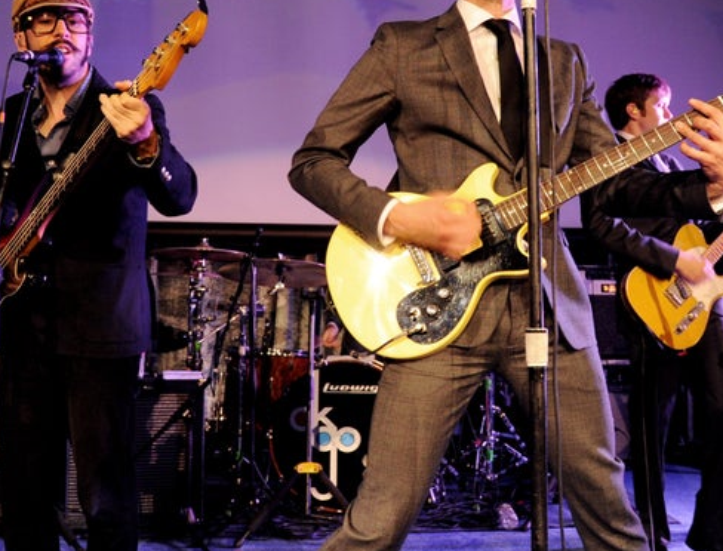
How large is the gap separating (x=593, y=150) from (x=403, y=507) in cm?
121

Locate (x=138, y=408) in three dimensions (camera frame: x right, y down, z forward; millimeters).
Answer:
(-1409, 837, 5780)

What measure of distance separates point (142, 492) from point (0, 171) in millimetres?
3106

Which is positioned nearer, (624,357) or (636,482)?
(636,482)

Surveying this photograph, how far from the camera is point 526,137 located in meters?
2.15

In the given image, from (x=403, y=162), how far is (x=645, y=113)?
104 inches

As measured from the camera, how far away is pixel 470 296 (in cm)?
247

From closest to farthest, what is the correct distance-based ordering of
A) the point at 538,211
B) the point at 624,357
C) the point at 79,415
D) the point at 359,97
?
1. the point at 538,211
2. the point at 359,97
3. the point at 79,415
4. the point at 624,357

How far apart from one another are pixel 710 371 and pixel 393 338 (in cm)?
286

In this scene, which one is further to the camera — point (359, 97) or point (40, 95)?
point (40, 95)

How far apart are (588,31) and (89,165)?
17.0ft

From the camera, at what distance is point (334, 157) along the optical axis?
2654 millimetres

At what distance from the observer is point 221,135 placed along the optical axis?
700 centimetres

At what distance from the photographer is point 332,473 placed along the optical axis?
20.3 feet

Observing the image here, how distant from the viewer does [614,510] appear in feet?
7.85

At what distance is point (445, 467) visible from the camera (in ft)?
21.9

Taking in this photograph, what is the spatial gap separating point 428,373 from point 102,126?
4.83ft

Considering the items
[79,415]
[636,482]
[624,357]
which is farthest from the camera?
[624,357]

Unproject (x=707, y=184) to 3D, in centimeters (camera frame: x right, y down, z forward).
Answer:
(95, -25, 244)

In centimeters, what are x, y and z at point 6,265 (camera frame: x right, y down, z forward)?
(-126, -4, 325)

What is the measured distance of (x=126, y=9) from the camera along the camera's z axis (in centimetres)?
682

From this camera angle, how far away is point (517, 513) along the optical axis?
609cm

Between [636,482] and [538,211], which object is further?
[636,482]
